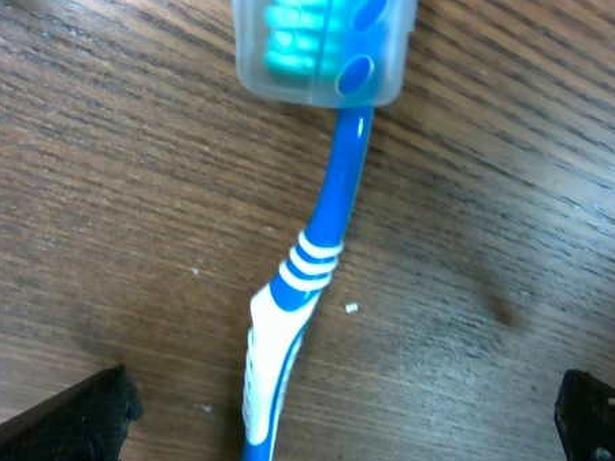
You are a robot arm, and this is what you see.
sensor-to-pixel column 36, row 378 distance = 3.9 in.
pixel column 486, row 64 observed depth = 2.9 in.
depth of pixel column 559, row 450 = 4.6 in.
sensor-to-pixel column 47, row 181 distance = 3.2 in.
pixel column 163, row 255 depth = 3.4 in.
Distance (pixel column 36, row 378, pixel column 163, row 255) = 1.7 in.
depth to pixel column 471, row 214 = 3.4 in.
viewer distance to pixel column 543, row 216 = 3.4 in.
